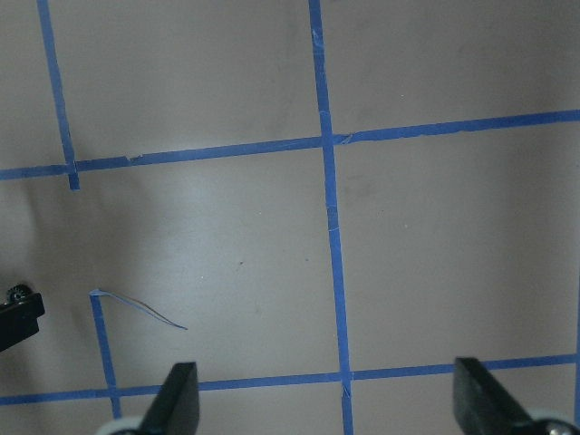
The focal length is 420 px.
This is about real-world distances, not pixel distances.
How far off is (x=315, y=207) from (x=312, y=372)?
174mm

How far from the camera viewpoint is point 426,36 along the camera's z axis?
374 mm

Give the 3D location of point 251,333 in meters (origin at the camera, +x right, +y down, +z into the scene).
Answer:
(-0.042, 0.120, 0.433)

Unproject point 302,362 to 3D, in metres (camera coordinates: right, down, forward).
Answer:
(0.011, 0.151, 0.437)

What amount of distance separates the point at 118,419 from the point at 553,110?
0.536 m

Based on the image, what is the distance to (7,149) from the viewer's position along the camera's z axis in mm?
404

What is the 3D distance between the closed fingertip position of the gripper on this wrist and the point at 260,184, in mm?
263

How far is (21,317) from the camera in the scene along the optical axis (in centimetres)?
33.9

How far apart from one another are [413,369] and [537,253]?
0.553 feet

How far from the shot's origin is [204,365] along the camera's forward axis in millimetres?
441

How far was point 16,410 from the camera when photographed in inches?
18.03

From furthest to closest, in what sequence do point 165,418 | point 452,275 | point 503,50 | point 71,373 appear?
1. point 71,373
2. point 452,275
3. point 503,50
4. point 165,418

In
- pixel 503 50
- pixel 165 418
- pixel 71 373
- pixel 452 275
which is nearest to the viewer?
pixel 165 418

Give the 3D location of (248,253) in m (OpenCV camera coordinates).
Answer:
(-0.043, 0.035, 0.417)

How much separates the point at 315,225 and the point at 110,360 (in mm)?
260

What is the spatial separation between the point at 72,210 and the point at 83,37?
0.162 metres

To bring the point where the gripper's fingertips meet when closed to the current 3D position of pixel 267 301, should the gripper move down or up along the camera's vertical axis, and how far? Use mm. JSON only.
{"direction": "down", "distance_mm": 27}

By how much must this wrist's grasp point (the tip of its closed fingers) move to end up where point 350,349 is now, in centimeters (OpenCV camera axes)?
(4.8, 7.8, 27.3)

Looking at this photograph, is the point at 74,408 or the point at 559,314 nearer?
the point at 559,314

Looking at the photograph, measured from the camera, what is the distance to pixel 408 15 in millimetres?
371

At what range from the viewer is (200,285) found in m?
0.425

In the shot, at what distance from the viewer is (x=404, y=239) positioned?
410 millimetres

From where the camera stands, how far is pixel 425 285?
418 mm

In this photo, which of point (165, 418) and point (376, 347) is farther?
point (376, 347)

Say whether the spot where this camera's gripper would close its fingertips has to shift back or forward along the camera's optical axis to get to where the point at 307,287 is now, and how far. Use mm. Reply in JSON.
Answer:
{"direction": "forward", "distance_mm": 262}

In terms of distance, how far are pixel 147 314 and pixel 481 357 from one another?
345 mm

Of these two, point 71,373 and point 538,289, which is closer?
point 538,289
